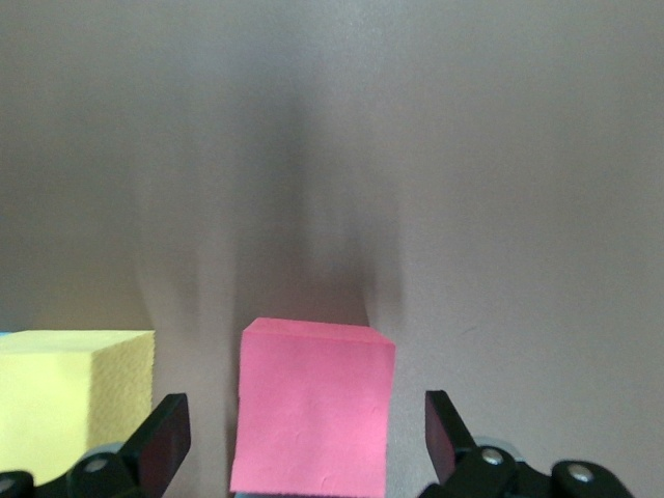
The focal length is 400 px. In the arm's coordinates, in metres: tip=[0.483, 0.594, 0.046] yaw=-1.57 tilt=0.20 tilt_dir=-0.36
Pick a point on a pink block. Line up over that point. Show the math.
Pink block: at (311, 405)
Spot straight below the gripper: (308, 396)
Offset right in the image ≈ 0.001 m
Offset up in the image ≈ 0.000 m
Image right, in the arm's axes = (cos(yaw), sin(yaw)) = (cos(-1.57), sin(-1.57)) = (0.001, -1.000)
Image up, in the arm's axes = (-sin(yaw), cos(yaw)) = (1.000, 0.001)
Move = offset right × image right + offset up × image up = 0.001 × (0.001, -1.000) + 0.000 × (1.000, 0.001) = (0.000, -0.001) m
Target = tip + move = (0.483, 0.594) + (0.000, -0.001) = (0.483, 0.593) m
Length of the move = √(0.000² + (-0.001)²) = 0.001 m
Already lined up (within 0.02 m)? 0.001 < 0.02, so yes
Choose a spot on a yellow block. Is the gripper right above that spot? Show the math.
Yellow block: at (74, 400)
Spot straight below the gripper: (308, 396)
Offset right in the image ≈ -0.086 m
Offset up in the image ≈ 0.004 m
Image right, in the arm's axes = (cos(yaw), sin(yaw)) = (cos(-1.57), sin(-1.57)) = (0.001, -1.000)
Image up, in the arm's axes = (-sin(yaw), cos(yaw)) = (1.000, 0.001)
Move = offset right × image right + offset up × image up = -0.086 × (0.001, -1.000) + 0.004 × (1.000, 0.001) = (0.004, 0.086) m
Target = tip + move = (0.483, 0.594) + (0.004, 0.086) = (0.487, 0.680) m
Length of the move = √(0.004² + 0.086²) = 0.086 m
Lined up (within 0.02 m)? 0.086 ≥ 0.02, so no
